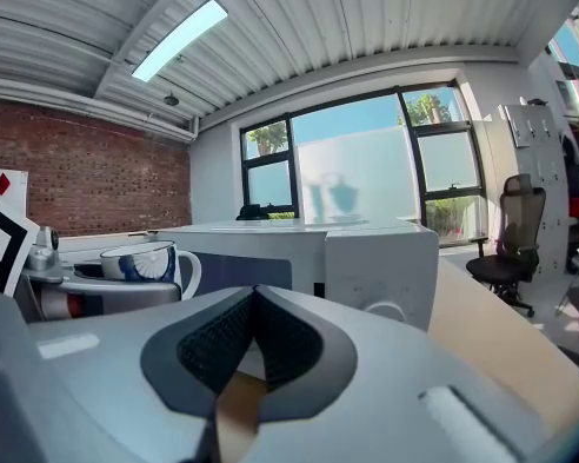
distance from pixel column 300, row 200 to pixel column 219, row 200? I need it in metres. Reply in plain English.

The Euclidean distance from pixel column 300, row 200 to pixel column 219, row 200 measures 1.37 m.

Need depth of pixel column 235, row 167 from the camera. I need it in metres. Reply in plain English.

Pixel column 235, row 167 sits 2.71 m from the camera.

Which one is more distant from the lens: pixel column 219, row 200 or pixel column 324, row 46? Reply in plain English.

Between pixel column 219, row 200 and pixel column 324, row 46, the greater distance from the camera belongs to pixel column 219, row 200.

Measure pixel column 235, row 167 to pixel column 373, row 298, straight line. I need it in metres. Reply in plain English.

Measured point to point, pixel column 235, row 167 and pixel column 373, row 298 are 2.93 m apart.

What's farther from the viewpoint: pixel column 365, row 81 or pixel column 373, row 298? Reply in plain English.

When pixel column 365, row 81 and pixel column 373, row 298 are compared by camera distance, the farther is pixel column 365, row 81.

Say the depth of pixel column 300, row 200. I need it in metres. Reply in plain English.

The range from the camera to pixel column 300, row 200 is 2.61 m.

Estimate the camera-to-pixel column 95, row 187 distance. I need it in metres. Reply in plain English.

In camera coordinates, pixel column 95, row 187 has a depth of 1.50 m.

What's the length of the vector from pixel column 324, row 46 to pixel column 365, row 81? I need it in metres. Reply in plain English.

The straight-line distance between pixel column 324, row 46 and pixel column 365, row 81 is 0.70 m.

